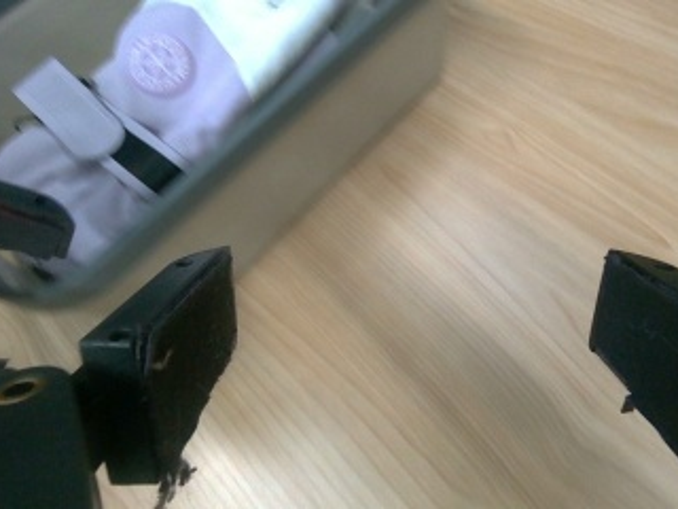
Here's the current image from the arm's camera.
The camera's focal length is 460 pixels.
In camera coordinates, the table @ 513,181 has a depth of 24.8 centimetres.
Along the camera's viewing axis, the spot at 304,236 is 25.9 centimetres out.
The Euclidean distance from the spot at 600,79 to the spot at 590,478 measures 21.8 centimetres.
